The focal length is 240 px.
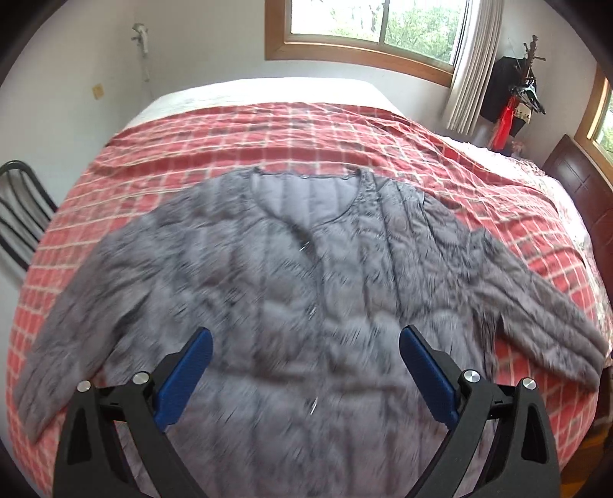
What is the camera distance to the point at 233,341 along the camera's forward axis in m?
0.202

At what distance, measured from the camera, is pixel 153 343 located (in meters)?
0.190

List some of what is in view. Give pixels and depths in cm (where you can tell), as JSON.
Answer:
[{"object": "curtain", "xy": [471, 64]}, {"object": "wood-framed window", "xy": [367, 30]}, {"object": "black metal chair", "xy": [19, 214]}, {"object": "grey quilted jacket", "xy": [290, 268], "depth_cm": 24.9}, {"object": "red plaid bedspread", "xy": [345, 130], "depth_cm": 45.9}]

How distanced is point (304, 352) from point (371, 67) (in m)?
1.814

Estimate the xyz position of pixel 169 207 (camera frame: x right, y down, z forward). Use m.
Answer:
(-0.201, -0.077, 0.298)

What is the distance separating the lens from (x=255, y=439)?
14.9 cm

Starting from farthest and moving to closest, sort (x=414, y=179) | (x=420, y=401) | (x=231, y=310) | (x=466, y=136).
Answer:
(x=466, y=136), (x=414, y=179), (x=231, y=310), (x=420, y=401)

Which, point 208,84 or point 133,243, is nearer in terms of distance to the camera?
point 133,243

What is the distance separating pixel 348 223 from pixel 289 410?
0.221m

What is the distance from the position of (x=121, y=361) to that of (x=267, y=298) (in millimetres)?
180

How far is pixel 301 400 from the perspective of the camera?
0.173 m

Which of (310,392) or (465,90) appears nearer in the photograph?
(310,392)

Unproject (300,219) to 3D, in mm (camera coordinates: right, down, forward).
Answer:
(-6, -51, 291)

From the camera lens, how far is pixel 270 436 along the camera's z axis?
0.151 metres

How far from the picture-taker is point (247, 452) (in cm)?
14.1

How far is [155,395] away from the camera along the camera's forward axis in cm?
6.1

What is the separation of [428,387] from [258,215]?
0.266 m

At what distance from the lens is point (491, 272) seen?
25.1 cm
